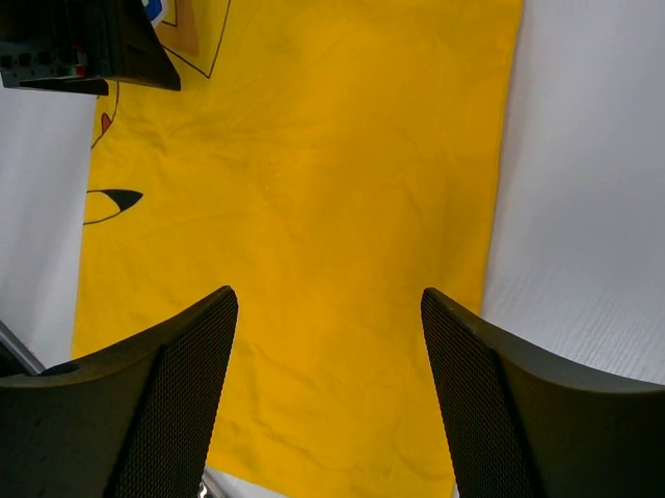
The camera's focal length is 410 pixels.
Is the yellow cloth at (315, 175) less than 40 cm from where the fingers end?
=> Yes.
